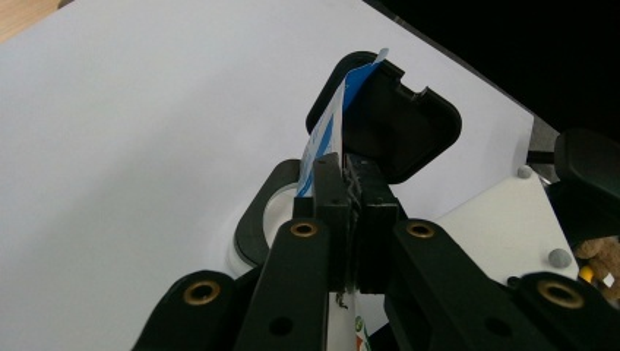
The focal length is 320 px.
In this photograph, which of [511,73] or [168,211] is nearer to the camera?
[168,211]

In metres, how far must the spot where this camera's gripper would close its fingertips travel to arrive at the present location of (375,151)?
0.09

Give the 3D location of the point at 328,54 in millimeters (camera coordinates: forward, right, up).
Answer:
(371, 21, 141)

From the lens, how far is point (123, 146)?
0.26 meters

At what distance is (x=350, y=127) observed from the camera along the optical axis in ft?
0.61

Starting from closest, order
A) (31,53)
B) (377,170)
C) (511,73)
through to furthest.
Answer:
(377,170) → (31,53) → (511,73)

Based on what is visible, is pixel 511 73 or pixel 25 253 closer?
pixel 25 253

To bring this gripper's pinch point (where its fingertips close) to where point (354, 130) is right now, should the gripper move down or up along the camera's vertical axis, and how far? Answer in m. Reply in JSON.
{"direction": "up", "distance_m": 0.028}

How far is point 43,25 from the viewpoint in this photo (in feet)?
0.92

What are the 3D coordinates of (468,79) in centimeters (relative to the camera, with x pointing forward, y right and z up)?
(43.2, 21.7, 13.2)

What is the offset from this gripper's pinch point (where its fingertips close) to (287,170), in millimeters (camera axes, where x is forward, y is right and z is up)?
(93, -25, 5)

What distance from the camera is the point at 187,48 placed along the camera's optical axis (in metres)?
0.32

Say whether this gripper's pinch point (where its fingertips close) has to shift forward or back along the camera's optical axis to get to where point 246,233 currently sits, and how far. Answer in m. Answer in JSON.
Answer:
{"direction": "forward", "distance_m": 0.070}

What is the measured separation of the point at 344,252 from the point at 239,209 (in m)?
0.20

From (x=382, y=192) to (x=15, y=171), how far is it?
0.902 ft

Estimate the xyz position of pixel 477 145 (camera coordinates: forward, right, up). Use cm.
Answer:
(38.8, 20.5, 3.7)

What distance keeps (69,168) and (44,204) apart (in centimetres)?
3.0

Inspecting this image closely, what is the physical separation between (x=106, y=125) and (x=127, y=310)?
5.88 inches

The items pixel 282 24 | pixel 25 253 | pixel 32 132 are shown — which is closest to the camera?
pixel 25 253

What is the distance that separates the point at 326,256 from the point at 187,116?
0.851ft

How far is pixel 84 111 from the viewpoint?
26.1cm

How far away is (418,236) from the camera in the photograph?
0.07 metres

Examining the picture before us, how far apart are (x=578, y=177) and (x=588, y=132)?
0.274 ft

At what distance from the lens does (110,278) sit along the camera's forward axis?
0.727 ft

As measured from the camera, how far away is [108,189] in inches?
9.60

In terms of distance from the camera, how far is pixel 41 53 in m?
0.27
